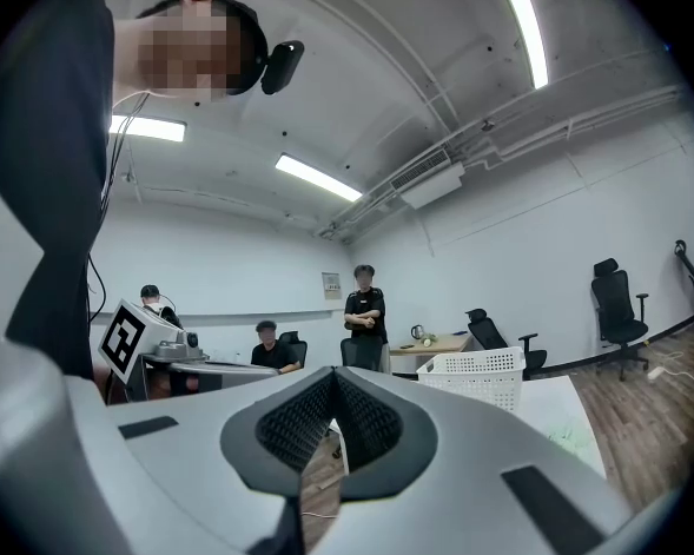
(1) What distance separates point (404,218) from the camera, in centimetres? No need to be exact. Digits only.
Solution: 325
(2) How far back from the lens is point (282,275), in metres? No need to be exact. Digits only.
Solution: 2.93
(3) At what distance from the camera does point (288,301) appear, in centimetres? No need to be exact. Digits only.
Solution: 288
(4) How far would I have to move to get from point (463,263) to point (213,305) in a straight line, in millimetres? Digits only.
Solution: 3683
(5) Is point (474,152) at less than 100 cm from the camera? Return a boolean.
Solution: false
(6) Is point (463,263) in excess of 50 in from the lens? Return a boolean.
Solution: true
